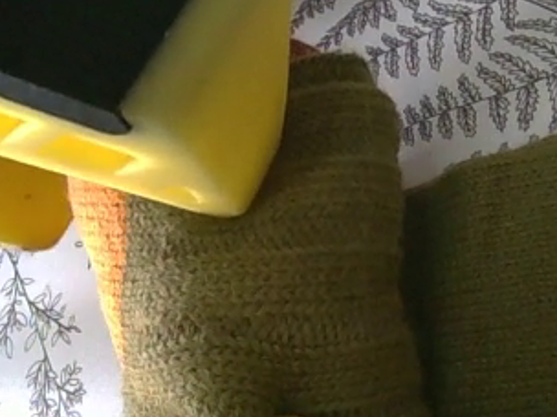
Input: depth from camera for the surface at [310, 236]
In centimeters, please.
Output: 9.3 centimeters, roughly.
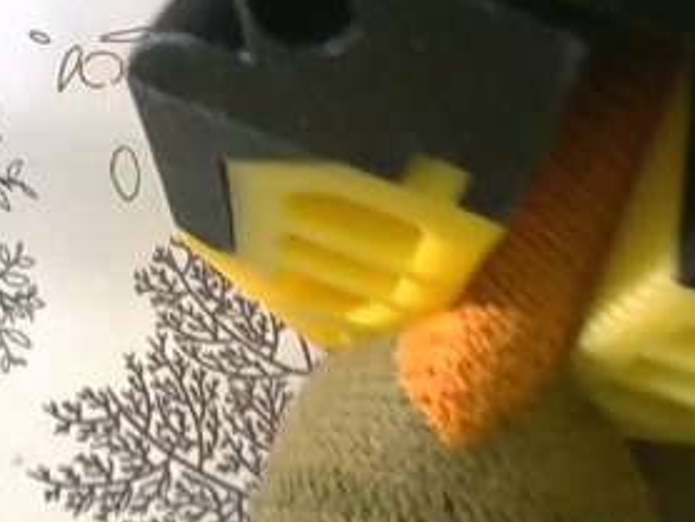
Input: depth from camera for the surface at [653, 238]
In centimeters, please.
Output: 6.7 centimeters, roughly.
